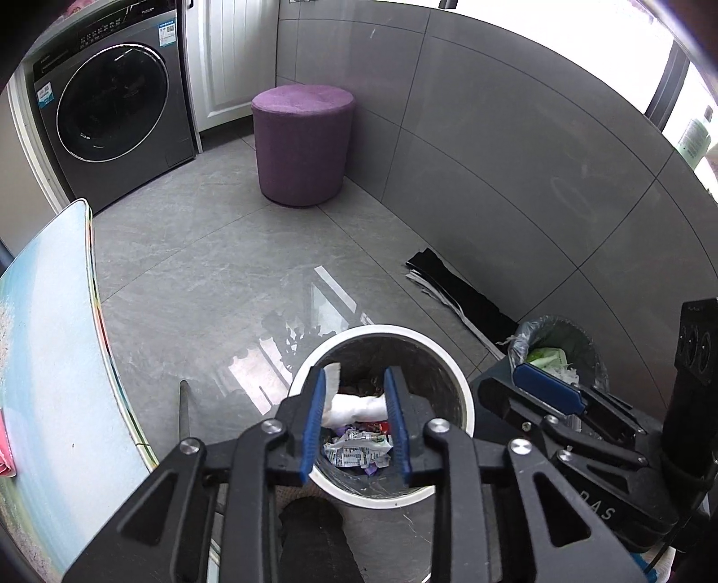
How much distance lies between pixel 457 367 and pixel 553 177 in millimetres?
451

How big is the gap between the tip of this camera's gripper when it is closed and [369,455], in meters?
0.36

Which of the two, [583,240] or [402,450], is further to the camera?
[583,240]

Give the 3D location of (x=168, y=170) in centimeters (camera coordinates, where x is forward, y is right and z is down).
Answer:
(90.8, -82.5, -58.3)

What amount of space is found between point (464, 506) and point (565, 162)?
24.29 inches

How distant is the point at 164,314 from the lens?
60.7cm

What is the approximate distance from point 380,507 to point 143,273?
0.85m

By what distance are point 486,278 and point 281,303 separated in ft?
1.87

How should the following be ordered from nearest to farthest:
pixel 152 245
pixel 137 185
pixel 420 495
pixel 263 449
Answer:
1. pixel 263 449
2. pixel 420 495
3. pixel 152 245
4. pixel 137 185

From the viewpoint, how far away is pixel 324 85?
704 mm

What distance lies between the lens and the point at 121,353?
20.71 inches

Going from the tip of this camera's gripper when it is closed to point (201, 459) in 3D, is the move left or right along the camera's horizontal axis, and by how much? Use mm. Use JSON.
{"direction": "left", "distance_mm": 46}

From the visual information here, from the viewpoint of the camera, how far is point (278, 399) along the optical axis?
557 mm

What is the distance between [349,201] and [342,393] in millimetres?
659

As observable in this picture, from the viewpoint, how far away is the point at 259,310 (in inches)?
25.86

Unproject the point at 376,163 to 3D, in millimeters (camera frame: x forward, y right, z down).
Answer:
(820, 70, -455)

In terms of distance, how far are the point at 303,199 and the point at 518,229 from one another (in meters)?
0.64

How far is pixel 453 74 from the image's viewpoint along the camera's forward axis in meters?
0.44

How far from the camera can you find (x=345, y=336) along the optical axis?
365 mm

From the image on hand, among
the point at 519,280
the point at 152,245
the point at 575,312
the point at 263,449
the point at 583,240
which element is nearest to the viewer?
the point at 263,449

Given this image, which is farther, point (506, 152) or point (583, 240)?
point (506, 152)

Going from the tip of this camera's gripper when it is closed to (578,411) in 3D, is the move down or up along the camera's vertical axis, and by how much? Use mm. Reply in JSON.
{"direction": "down", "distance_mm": 34}

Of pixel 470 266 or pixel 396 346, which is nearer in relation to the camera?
pixel 396 346

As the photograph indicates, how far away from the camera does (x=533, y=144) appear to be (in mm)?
416

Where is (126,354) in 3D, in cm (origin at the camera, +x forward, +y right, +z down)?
(53.0, -60.1, 13.7)

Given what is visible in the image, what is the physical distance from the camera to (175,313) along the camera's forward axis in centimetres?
61.4

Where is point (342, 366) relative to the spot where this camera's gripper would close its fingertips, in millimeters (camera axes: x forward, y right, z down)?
(289, -20, 64)
